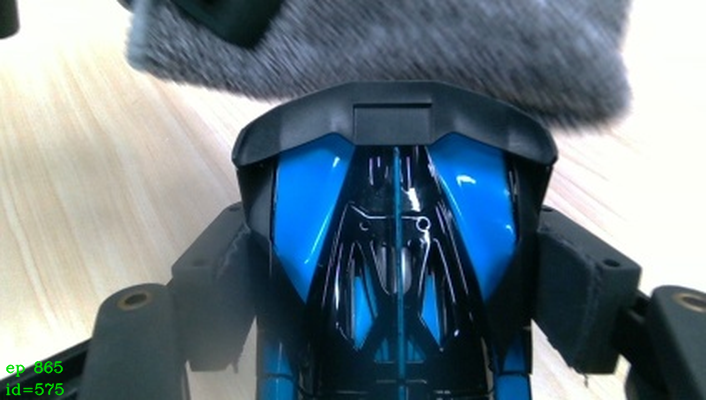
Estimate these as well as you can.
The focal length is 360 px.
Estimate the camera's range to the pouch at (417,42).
About 4.0 inches
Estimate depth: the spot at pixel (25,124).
About 9.8 inches
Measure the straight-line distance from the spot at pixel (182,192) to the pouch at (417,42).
About 6.7 inches
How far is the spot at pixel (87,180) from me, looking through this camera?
About 8.8 inches
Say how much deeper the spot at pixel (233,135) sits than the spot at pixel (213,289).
About 7.0 inches
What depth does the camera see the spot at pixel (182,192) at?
About 8.5 inches
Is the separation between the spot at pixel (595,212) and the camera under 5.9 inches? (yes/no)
No
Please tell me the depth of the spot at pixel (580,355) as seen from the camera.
About 2.5 inches
